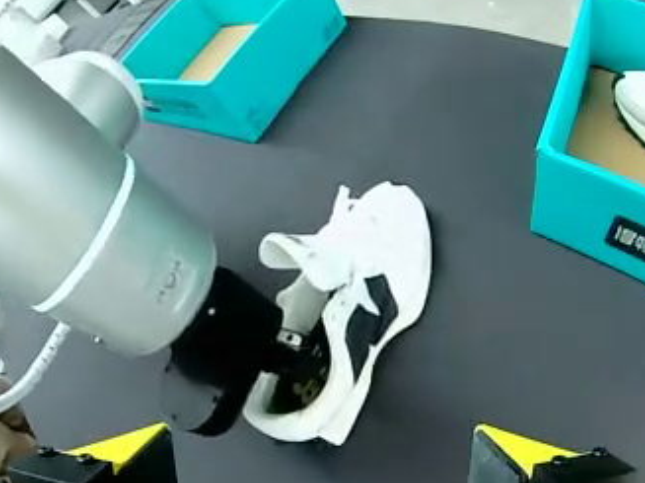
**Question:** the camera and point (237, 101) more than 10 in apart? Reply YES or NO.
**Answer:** YES

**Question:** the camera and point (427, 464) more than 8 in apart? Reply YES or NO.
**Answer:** YES

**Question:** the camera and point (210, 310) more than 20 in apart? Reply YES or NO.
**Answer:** NO

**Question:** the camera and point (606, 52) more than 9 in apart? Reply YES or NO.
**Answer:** YES

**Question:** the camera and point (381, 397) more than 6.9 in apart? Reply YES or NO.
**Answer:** YES

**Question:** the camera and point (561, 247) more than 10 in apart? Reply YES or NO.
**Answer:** YES

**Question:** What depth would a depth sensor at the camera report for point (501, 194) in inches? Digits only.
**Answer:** 17.6

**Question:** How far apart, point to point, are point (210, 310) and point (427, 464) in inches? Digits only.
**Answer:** 10.4

